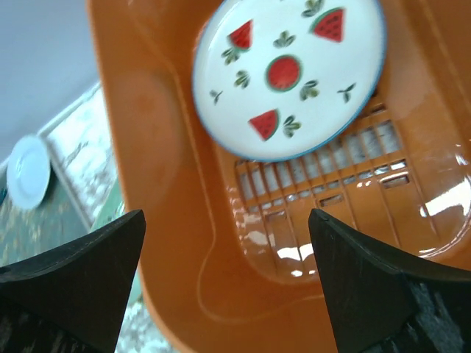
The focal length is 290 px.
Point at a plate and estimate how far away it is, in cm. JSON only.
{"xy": [28, 172], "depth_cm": 58.0}
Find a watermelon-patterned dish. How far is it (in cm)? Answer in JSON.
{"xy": [287, 70], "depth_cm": 30.1}
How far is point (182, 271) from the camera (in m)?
0.26
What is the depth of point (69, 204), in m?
0.53
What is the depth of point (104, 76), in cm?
25.5
